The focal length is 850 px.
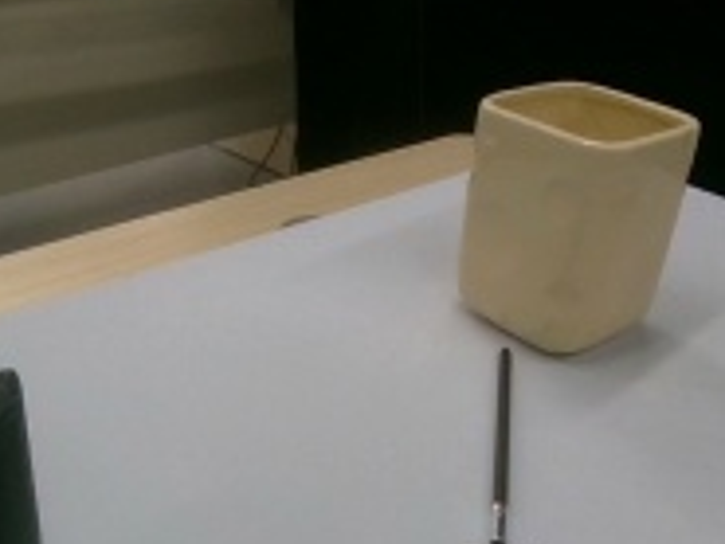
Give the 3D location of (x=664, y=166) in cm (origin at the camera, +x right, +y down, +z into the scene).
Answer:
(13.3, -4.6, 38.2)

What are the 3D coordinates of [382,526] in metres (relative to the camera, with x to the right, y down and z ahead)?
(0.007, 0.093, 0.305)

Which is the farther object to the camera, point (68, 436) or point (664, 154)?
point (664, 154)

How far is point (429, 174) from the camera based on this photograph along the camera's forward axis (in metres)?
0.680

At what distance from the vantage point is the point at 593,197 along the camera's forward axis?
370 mm

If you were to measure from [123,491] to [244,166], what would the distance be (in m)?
2.070

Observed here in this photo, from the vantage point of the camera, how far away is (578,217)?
1.230 ft

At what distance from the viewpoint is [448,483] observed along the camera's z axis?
0.328m

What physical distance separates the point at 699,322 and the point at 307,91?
3.749 feet

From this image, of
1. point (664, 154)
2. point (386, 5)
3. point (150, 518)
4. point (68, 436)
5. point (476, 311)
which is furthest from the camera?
point (386, 5)

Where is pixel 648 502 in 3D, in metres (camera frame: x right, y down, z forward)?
(0.112, 0.090, 0.327)

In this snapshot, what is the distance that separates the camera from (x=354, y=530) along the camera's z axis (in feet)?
0.993

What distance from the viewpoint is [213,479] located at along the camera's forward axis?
322mm

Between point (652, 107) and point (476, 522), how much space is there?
225 millimetres

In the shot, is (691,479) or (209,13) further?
(209,13)

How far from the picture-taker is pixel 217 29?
1.763 m

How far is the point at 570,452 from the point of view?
35.1 cm

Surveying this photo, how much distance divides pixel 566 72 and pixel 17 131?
3.127 ft

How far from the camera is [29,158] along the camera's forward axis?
61.93 inches

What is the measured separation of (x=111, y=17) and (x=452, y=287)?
1.313 metres

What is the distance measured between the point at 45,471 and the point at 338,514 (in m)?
0.114

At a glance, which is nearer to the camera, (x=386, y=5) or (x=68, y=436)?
(x=68, y=436)

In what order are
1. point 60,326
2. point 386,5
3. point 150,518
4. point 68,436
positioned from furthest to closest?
1. point 386,5
2. point 60,326
3. point 68,436
4. point 150,518
